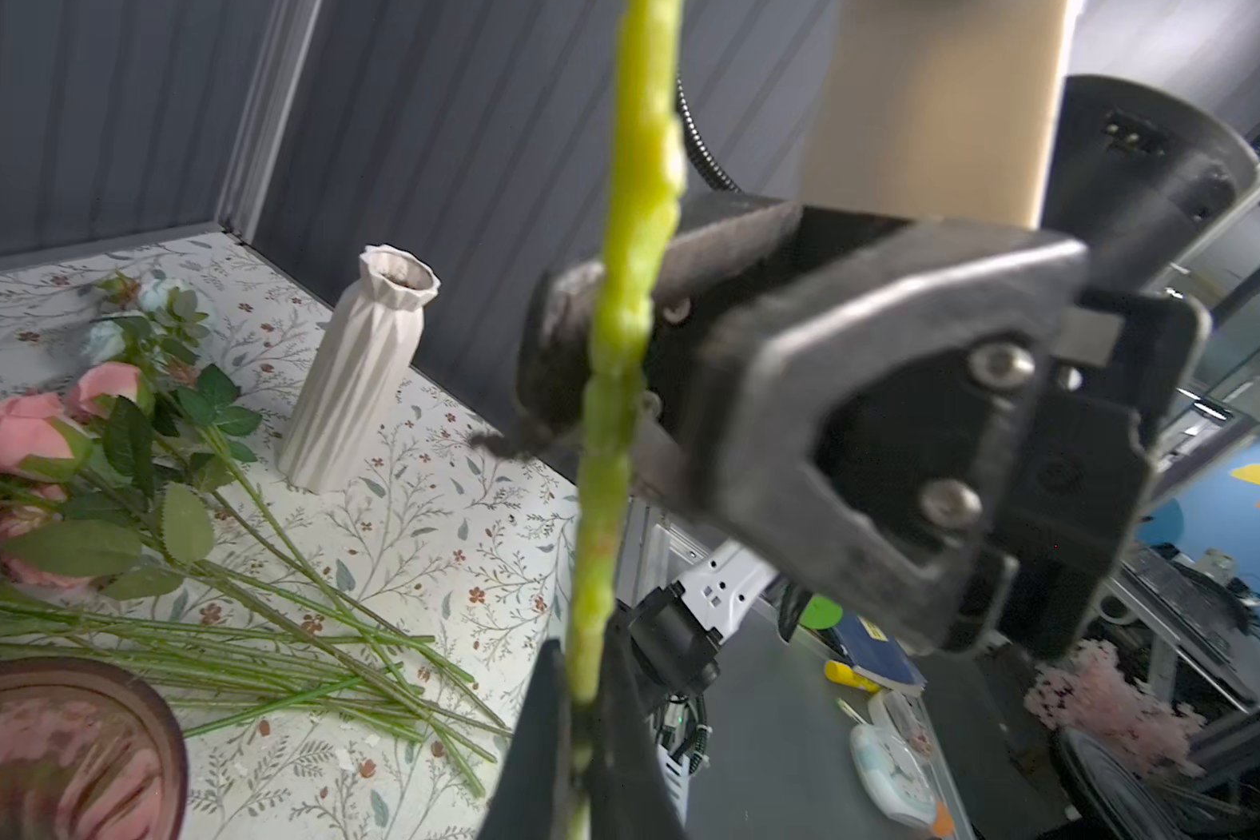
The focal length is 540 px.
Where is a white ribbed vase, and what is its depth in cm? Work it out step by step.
Pixel: (356, 379)
Endpoints: (309, 490), (409, 253)
Size in the image = sqrt((409 - 309)^2 + (490 - 253)^2) = 257 px
Physical size ≈ 24.9 cm
Depth = focal length * physical size / size in the image = 540 * 24.9 / 257 = 52.3 cm
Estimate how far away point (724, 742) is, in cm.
59.9
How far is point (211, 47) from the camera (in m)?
0.654
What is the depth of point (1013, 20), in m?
0.099
